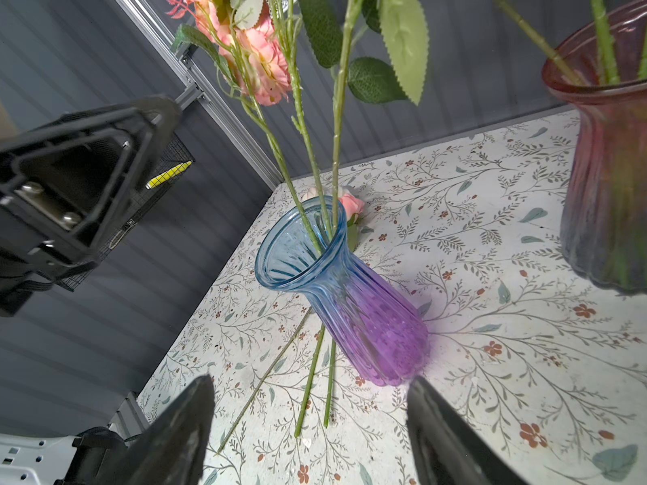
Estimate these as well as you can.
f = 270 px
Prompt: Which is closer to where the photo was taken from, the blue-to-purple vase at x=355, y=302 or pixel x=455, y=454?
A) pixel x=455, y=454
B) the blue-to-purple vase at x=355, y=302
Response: A)

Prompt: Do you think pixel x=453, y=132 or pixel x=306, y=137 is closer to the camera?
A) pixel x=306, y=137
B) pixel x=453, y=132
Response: A)

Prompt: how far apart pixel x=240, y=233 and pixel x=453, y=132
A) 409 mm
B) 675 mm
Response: B)

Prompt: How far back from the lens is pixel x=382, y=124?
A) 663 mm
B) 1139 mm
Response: A)

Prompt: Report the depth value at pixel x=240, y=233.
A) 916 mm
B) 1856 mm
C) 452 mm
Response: A)

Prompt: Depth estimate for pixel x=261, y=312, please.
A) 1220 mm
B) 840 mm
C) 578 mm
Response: C)

